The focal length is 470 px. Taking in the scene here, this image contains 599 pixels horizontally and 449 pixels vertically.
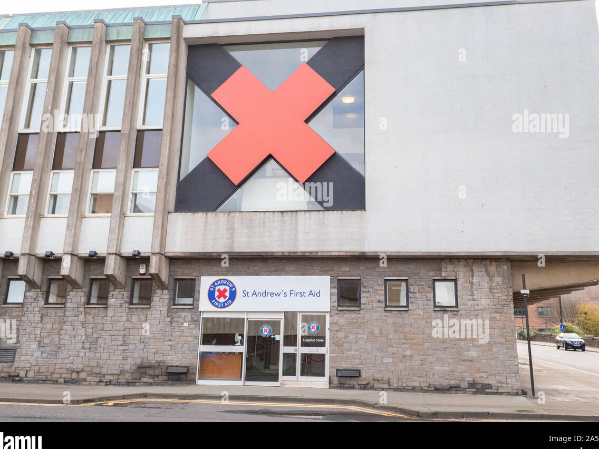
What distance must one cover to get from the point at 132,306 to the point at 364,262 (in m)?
7.91

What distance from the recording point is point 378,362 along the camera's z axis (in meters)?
14.8

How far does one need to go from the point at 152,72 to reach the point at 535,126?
1344 cm

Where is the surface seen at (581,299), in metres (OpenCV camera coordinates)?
(38.60, 10.28, 64.61)

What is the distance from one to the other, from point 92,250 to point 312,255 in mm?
7395

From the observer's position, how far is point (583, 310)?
55.7m

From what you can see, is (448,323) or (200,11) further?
(200,11)

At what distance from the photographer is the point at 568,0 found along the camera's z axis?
15729 mm

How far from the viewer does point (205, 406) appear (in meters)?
11.7

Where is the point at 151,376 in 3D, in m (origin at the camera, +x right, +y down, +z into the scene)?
(-4.80, 4.92, 15.47)

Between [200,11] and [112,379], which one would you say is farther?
[200,11]

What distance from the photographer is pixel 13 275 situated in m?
16.8

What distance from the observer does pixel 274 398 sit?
507 inches

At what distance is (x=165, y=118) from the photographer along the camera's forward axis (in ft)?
54.1

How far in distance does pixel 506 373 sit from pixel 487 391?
31.0 inches

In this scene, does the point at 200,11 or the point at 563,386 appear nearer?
the point at 563,386

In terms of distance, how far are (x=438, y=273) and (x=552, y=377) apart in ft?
27.8

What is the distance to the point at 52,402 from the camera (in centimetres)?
1208

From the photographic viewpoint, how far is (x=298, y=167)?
1611cm

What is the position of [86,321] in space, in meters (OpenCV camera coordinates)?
(-7.16, 3.26, 16.10)

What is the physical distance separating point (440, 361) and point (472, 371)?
98 cm
